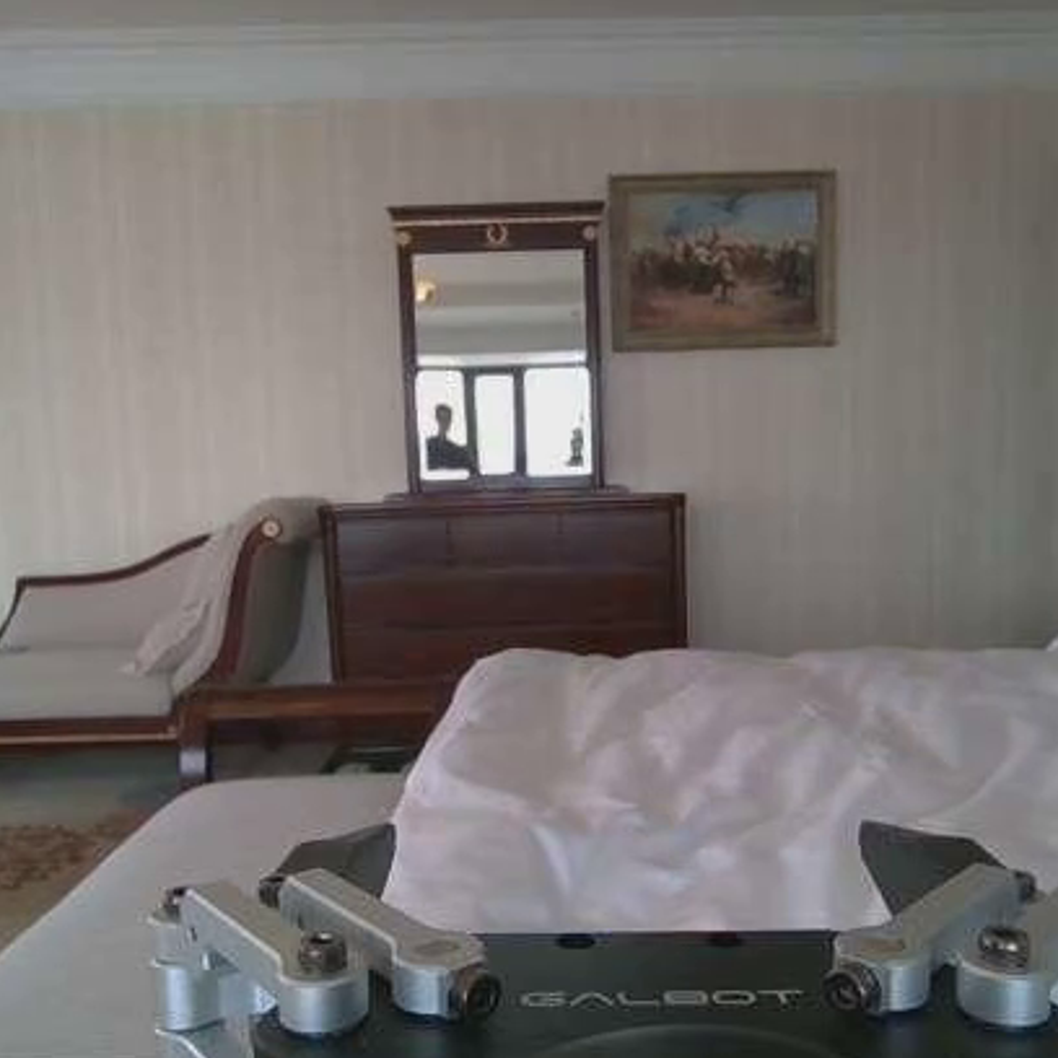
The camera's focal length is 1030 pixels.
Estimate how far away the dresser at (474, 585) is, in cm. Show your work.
True span ≈ 112.2 cm
Edge pixels: (327, 590), (682, 579)
Span in pixels = sqrt((682 - 327)^2 + (590 - 579)^2) = 355 px
Depth = focal length * true span / span in pixels = 1030 * 112.2 / 355 = 325.5 cm
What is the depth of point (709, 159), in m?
3.566
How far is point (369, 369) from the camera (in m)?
3.600
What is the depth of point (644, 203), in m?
3.566
